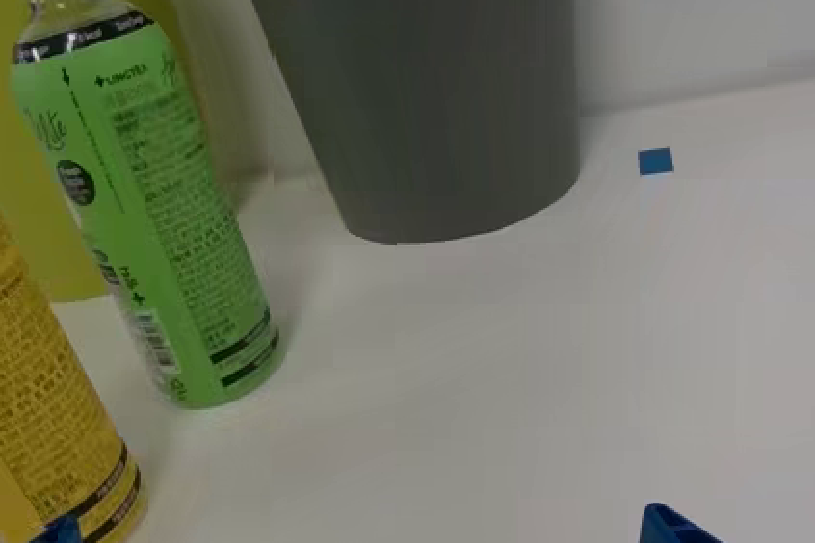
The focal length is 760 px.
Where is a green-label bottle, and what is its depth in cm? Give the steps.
Pixel: (110, 106)
Edges: (64, 189), (199, 121)
Apparent size = √((199 − 64)² + (189 − 121)²) = 151 px
Real size ≈ 6.0 cm
Distance from the camera = focal length × real size / apparent size = 760 × 6.0 / 151 = 30.2 cm
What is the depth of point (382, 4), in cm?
36.3
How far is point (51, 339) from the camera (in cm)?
25.5
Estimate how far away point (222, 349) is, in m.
0.335
